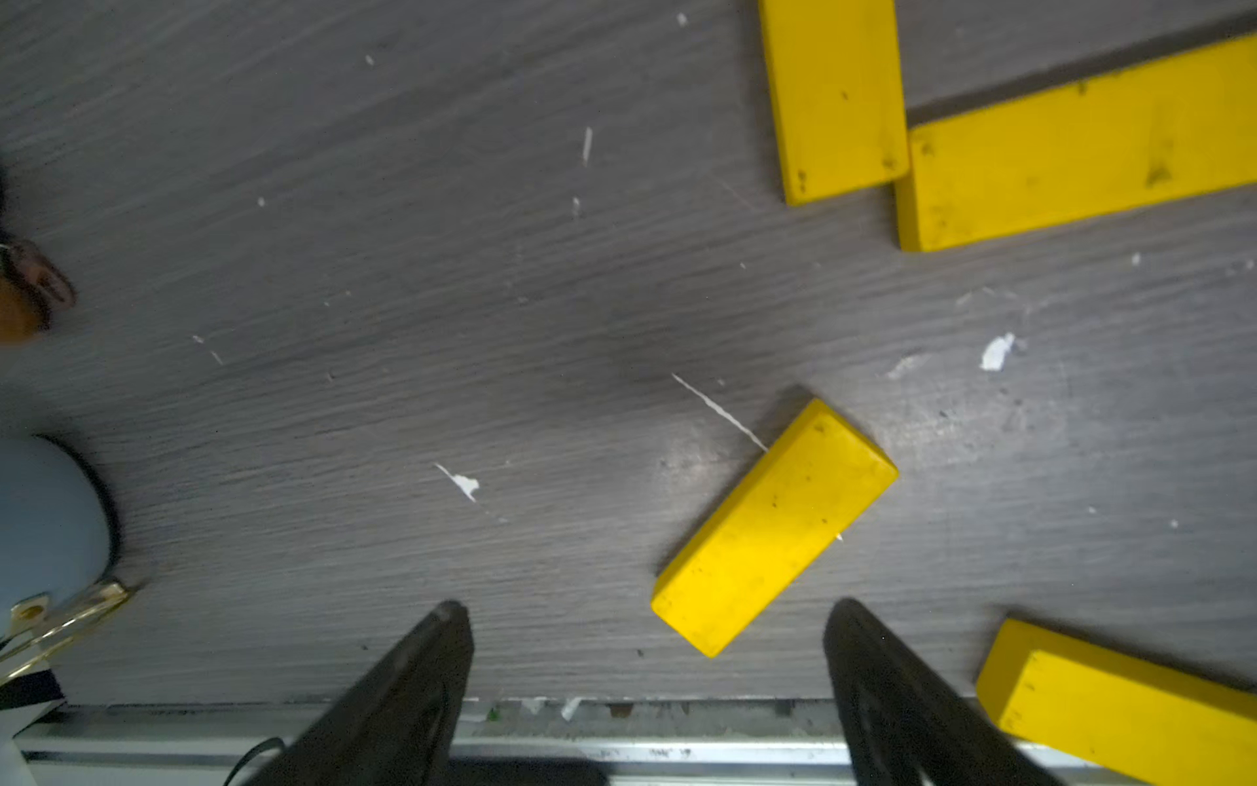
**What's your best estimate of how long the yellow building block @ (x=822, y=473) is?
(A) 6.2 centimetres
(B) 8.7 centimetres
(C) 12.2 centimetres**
(B)

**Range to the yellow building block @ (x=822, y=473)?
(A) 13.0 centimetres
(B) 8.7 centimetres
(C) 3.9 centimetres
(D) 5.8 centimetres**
(A)

